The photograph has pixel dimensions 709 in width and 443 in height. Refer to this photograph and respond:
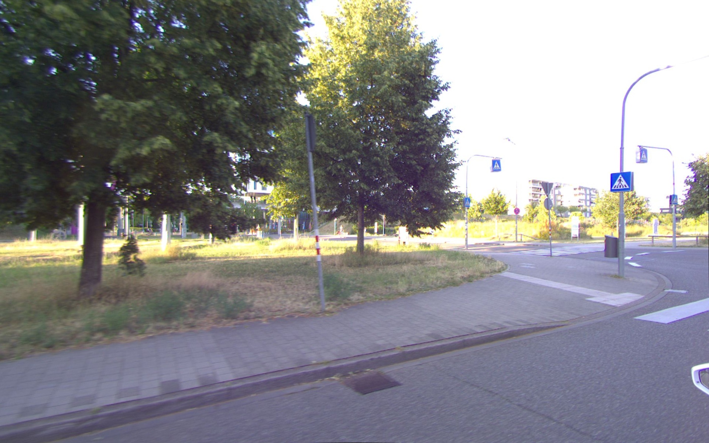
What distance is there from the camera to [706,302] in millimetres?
7580

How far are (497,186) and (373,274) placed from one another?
31.8m

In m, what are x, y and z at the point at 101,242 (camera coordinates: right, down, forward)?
(-4.68, 0.32, 6.66)

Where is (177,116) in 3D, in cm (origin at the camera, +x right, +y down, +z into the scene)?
(-241, -139, 486)

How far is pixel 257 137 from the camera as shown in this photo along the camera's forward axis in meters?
7.84

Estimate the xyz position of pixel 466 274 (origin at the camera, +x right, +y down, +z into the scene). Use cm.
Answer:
(296, 131, 985)

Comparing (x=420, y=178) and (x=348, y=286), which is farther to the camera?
(x=420, y=178)

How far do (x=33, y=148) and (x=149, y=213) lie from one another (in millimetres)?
1807

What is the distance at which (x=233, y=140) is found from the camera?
5.98 m

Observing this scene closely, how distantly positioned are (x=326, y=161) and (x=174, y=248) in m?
7.39

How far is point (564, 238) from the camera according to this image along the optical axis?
29.4 meters

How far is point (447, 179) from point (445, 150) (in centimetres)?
121

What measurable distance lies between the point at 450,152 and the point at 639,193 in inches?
1636

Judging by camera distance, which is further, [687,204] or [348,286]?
[687,204]

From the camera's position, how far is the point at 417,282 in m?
8.44

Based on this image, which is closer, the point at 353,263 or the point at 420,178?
the point at 353,263

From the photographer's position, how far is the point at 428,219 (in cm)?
1382

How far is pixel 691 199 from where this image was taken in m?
26.4

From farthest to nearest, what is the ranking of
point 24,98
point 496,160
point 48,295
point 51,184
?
point 496,160 > point 48,295 > point 51,184 > point 24,98

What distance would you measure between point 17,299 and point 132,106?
470 centimetres

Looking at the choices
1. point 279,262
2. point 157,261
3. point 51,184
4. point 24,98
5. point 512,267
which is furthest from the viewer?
point 157,261

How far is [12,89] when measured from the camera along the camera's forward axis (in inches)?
182

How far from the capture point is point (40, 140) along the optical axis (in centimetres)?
479
